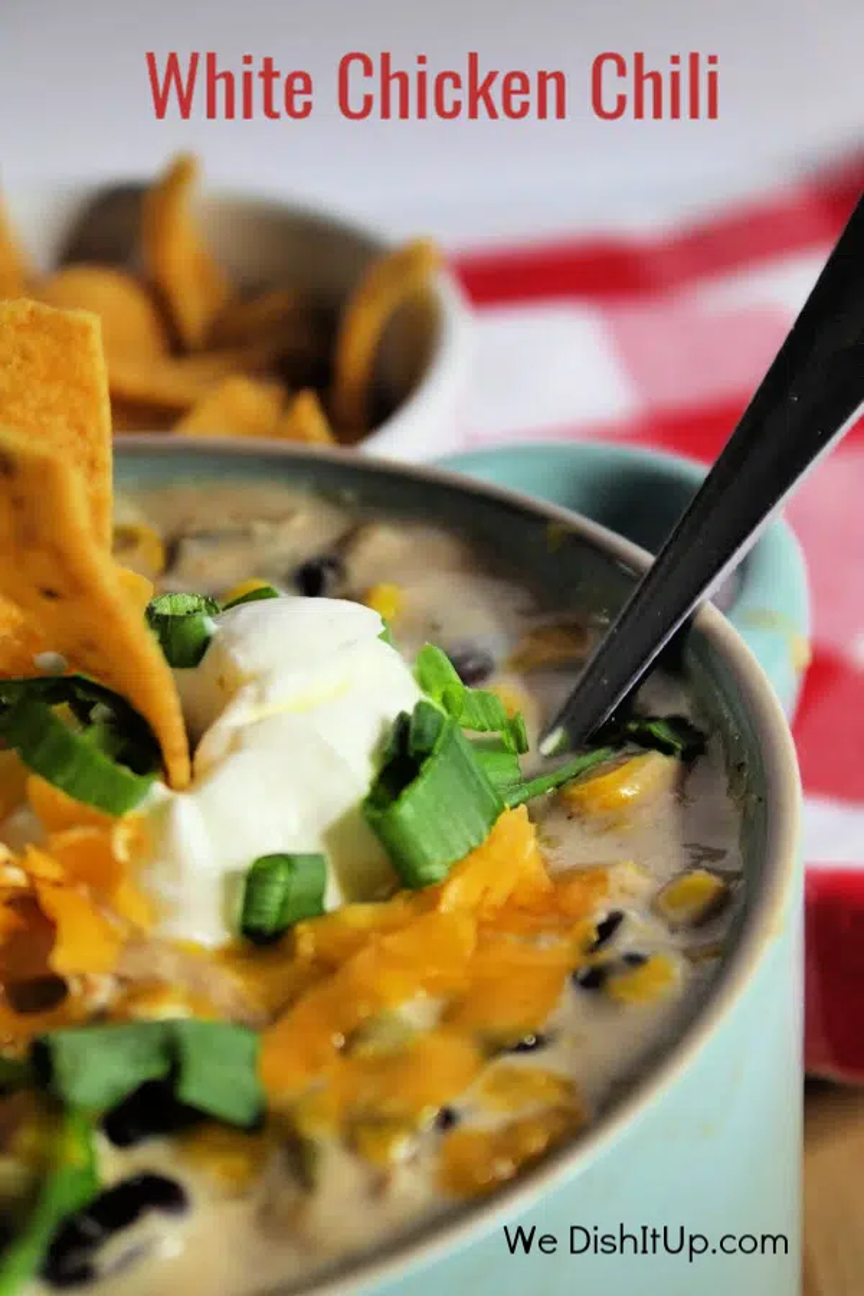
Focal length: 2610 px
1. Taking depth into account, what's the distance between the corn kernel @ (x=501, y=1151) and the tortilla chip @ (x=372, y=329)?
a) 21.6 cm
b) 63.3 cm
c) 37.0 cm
a
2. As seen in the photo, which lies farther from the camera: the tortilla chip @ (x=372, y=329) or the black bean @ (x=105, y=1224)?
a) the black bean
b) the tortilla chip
b
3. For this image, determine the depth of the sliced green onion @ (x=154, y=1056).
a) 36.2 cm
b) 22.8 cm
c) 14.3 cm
b
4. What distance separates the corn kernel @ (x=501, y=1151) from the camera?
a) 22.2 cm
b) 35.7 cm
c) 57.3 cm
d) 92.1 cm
a
